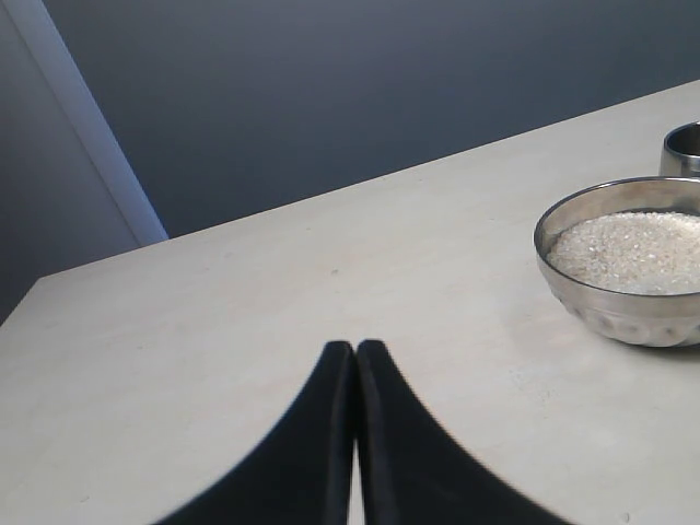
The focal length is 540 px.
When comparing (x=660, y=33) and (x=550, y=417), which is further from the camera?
(x=660, y=33)

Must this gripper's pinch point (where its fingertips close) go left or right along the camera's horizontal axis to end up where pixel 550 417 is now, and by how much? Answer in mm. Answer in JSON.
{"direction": "right", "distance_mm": 121}

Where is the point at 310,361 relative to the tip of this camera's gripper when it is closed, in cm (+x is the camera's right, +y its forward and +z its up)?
(-3.3, 32.0, -6.9)

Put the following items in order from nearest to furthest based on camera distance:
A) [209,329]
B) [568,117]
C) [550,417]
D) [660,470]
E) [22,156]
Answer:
[660,470], [550,417], [209,329], [22,156], [568,117]

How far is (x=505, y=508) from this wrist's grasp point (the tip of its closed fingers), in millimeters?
62

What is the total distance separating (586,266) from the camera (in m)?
0.399

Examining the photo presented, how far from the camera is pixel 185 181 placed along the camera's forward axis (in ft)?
3.295

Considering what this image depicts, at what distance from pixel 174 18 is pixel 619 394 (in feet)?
2.702

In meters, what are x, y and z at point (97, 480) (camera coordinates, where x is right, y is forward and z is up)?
(-0.180, 0.391, -0.174)

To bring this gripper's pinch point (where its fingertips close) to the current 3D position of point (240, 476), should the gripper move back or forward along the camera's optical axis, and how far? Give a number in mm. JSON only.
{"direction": "back", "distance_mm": 52}

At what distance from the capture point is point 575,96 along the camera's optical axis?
1.019 m

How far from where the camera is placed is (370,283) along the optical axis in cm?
50.6

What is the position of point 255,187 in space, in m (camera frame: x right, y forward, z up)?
(-0.177, 1.027, 0.097)

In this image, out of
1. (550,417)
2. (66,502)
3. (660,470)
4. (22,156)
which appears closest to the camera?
(660,470)

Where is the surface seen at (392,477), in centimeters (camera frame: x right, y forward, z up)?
(0.6, 6.8, -3.0)

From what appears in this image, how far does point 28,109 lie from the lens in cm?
88.9

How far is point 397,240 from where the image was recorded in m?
0.561

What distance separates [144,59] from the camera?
89.1cm

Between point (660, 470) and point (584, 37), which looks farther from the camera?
point (584, 37)

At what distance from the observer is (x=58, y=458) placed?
42.2 centimetres

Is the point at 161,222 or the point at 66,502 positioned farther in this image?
the point at 161,222

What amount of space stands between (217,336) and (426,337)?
0.661 ft

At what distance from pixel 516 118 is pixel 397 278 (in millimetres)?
657

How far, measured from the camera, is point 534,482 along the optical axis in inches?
11.69

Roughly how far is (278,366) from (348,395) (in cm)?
36.0

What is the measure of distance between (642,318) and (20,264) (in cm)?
102.2

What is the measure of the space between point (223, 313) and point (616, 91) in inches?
34.04
